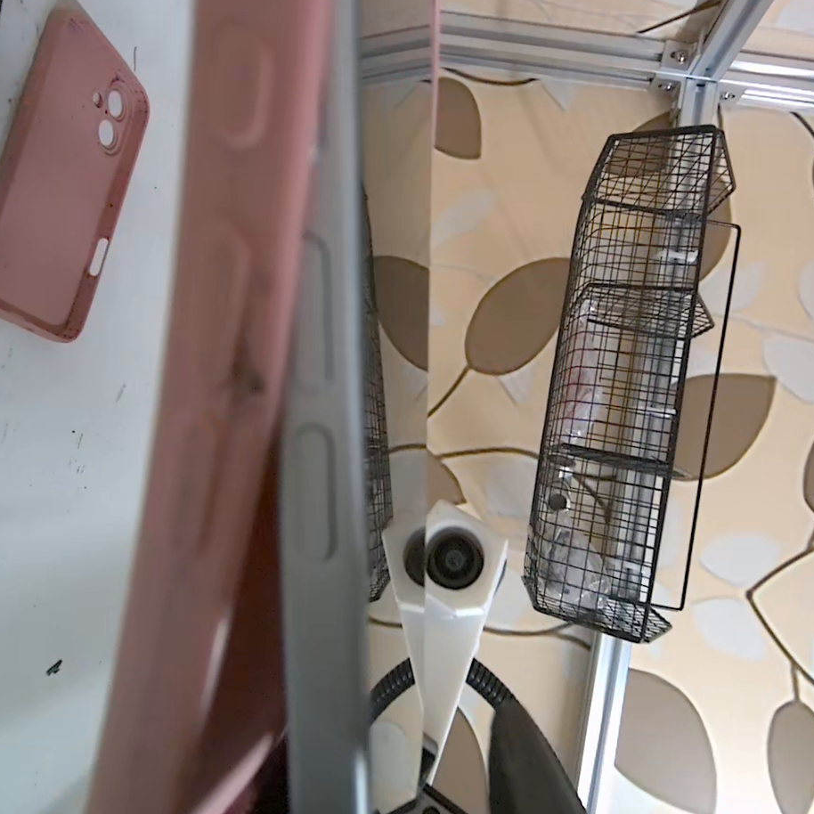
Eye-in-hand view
Input: If the empty pink case @ 59,180 were nudged away from the picture's centre line, which way would it travel, right or left?
Output: left
Input: With the camera held level facing north, which way from centre lies the empty pink case @ 59,180, east or west?
Output: west
